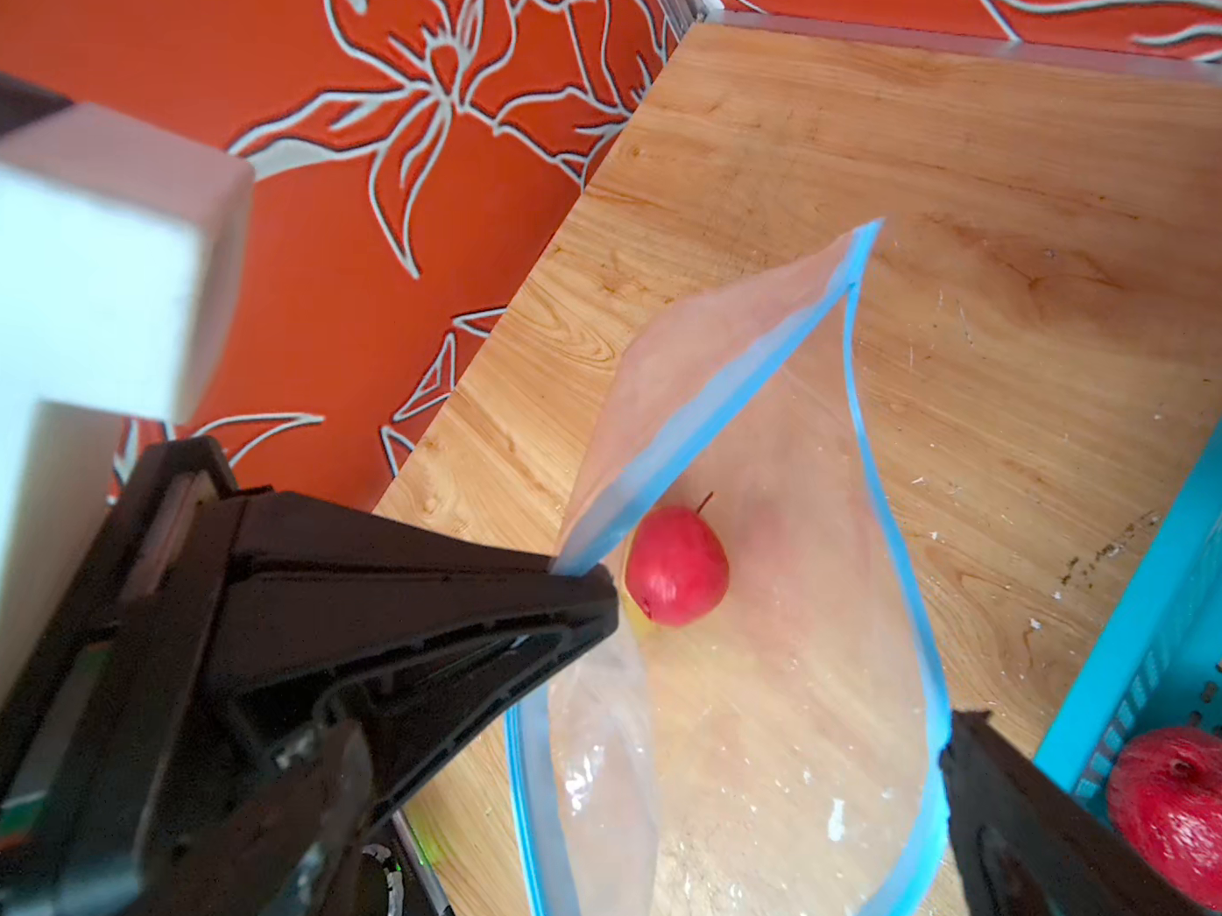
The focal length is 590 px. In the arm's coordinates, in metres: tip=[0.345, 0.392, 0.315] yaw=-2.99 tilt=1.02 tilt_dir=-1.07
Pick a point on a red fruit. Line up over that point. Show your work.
Red fruit: pixel (1199, 809)
Going straight down, the gripper lands at: (911, 725)
Error right in the image: about 0.107 m
Error up in the image: about -0.027 m
Image right, in the arm's axes = (cos(yaw), sin(yaw)) = (cos(-2.99), sin(-2.99)) = (-0.989, -0.151)
Image up, in the arm's axes = (-sin(yaw), cos(yaw)) = (0.151, -0.989)
Move = error right * image right + error up * image up = 0.107 * (-0.989, -0.151) + (-0.027) * (0.151, -0.989) = (-0.110, 0.011) m
New position = tip + move = (0.345, 0.392) + (-0.110, 0.011) = (0.235, 0.403) m
Length of the move = sqrt((-0.110)^2 + 0.011^2) = 0.111 m
Lined up before the move (within 0.02 m)? 0.111 >= 0.02, so no
